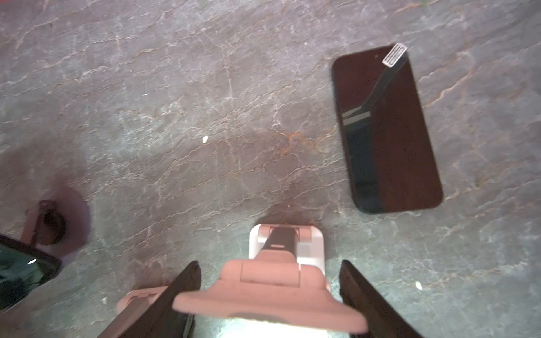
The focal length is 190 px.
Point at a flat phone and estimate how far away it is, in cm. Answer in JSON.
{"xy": [386, 131], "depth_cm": 17.7}
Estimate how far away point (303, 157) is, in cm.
19.0
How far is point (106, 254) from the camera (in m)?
0.200
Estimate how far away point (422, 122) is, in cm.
17.3
